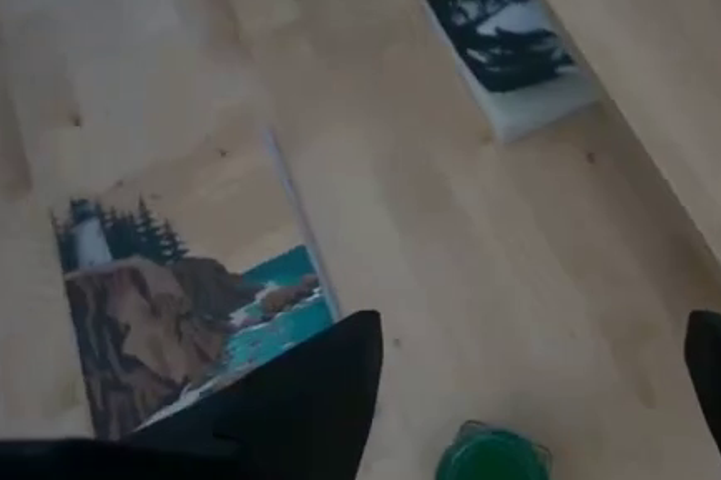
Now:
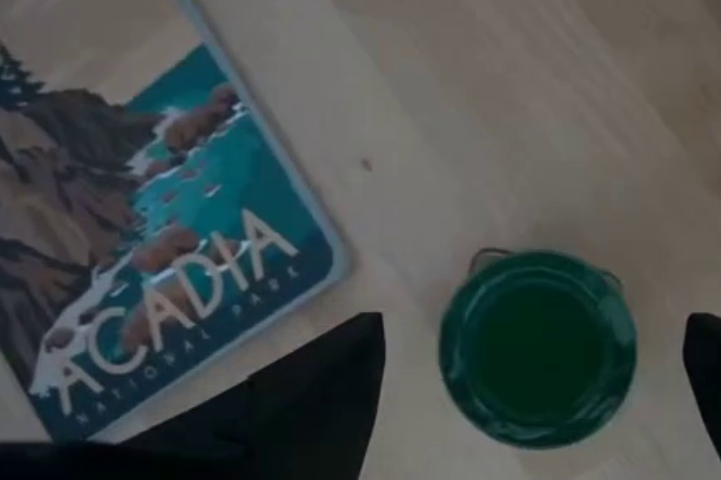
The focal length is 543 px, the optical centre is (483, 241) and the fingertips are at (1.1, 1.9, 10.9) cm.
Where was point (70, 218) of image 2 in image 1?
[179, 347]
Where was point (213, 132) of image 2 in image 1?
[296, 303]
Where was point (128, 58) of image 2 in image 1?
[250, 245]
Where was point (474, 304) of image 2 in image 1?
[458, 455]
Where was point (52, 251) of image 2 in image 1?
[158, 369]
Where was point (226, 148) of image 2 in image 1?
[303, 317]
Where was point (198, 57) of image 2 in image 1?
[297, 252]
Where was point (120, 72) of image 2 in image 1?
[242, 252]
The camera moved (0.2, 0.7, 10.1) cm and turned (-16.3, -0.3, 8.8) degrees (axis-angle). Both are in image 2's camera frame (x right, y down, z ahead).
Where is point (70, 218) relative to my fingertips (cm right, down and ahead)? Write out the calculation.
In image 1: (179, 347)
Lens distortion: small
Without the rotation = (179, 347) rotated by (16.3, 0.3, -8.8) degrees = (198, 235)
Disparity in x = 198 − 70 = 128 px
Pixels from centre = 198 − 483 = -285 px
Depth = (focal length × move right − pixels from centre × move ahead) ÷ disparity = (543 × 0.2 − (-285) × 10.1) ÷ 128 = (108.6 − (-2878.5)) ÷ 128 = 2987.1 ÷ 128 = 23.3 cm
Right of the camera ≈ -17.9 cm
Down from the camera ≈ -1.0 cm
Offset = (right, down, depth) − fingertips = (-17.9, -1.0, 23.3) − (1.1, 1.9, 10.9) = (-19.0, -2.9, 12.4) cm
Is that point where the fingertips would close? no
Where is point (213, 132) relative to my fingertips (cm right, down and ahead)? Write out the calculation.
In image 1: (296, 303)
Lens distortion: small
Without the rotation = (296, 303) rotated by (16.3, 0.3, -8.8) degrees = (299, 176)
Disparity in x = 299 − 213 = 86 px
Pixels from centre = 299 − 483 = -184 px
Depth = (focal length × move right − pixels from centre × move ahead) ÷ disparity = (543 × 0.2 − (-184) × 10.1) ÷ 86 = (108.6 − (-1858.4)) ÷ 86 = 1967 ÷ 86 = 22.9 cm
Right of the camera ≈ -11.5 cm
Down from the camera ≈ -4.7 cm
Offset = (right, down, depth) − fingertips = (-11.5, -4.7, 22.9) − (1.1, 1.9, 10.9) = (-12.6, -6.6, 12.0) cm
Is that point where the fingertips would close? no
